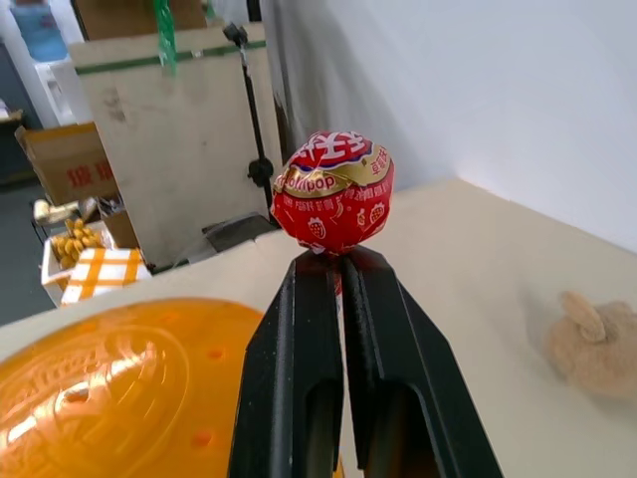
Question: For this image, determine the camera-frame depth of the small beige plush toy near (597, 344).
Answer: I'd estimate 31.5 centimetres.

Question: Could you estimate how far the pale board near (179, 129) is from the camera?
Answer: I'd estimate 91.9 centimetres.

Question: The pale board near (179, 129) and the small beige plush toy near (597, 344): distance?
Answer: They're about 87.8 centimetres apart.

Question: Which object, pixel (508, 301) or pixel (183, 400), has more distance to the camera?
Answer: Pixel (508, 301) is the farther one.

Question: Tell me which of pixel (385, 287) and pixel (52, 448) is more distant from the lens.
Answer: Pixel (52, 448), I'd say.

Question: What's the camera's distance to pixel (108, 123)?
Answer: 85.6 centimetres, roughly.

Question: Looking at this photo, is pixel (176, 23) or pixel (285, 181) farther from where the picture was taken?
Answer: The farther one is pixel (176, 23).

